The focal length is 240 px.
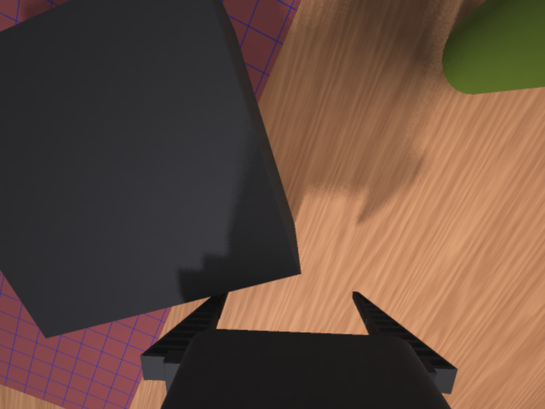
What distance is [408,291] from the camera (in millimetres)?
201

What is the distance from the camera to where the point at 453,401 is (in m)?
0.23

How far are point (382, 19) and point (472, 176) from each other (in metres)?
0.12

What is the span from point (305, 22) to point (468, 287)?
238 millimetres

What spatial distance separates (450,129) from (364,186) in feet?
0.22

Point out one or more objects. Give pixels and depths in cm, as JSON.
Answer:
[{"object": "box", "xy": [134, 164], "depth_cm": 10.8}]

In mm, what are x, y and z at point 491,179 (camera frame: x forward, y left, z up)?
(174, -160, 18)

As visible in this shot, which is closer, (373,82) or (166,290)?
(166,290)

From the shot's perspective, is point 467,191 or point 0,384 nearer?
point 467,191

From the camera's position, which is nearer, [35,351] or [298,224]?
[298,224]

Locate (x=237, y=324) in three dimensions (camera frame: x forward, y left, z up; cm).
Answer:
(21.8, 3.2, -10.9)

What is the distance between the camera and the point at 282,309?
0.21m

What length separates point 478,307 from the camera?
202 millimetres

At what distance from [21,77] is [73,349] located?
9.97 inches

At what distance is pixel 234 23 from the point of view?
0.15m

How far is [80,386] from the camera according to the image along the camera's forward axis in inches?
9.70

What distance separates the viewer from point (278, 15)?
0.15 metres

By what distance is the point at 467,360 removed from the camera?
0.22 metres
